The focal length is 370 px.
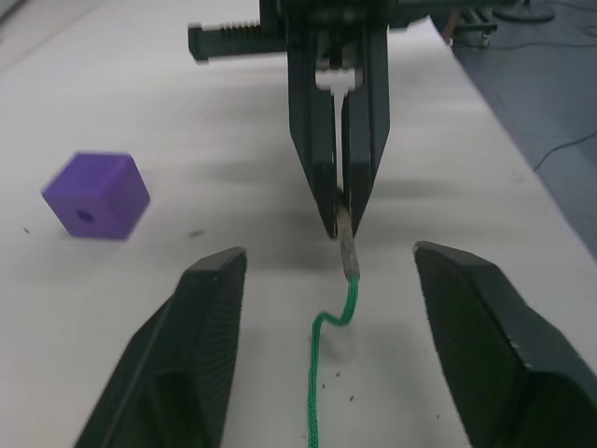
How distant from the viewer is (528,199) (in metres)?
0.174

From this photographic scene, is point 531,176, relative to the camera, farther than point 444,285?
Yes

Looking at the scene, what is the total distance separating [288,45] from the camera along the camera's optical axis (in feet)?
0.437

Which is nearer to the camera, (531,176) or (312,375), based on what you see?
(312,375)

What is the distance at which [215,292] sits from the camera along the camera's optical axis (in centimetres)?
7.0

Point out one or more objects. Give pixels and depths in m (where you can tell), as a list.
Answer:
- braided green lace [314,369]
- purple block [96,195]: 0.150 m

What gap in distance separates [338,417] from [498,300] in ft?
0.221

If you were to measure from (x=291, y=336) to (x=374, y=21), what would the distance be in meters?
0.113

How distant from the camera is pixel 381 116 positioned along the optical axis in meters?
0.124

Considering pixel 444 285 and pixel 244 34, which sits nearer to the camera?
pixel 444 285

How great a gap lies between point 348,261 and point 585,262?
103 millimetres

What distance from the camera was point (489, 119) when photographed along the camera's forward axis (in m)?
0.224

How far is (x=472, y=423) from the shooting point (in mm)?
69

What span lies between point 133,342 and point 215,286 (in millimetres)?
17

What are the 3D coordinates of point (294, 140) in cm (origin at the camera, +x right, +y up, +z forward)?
(-0.1, 2.9, 12.8)

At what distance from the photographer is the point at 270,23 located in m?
0.151

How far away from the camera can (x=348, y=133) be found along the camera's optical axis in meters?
0.123

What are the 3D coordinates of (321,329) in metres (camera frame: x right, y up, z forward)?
(0.008, -0.037, 0.127)
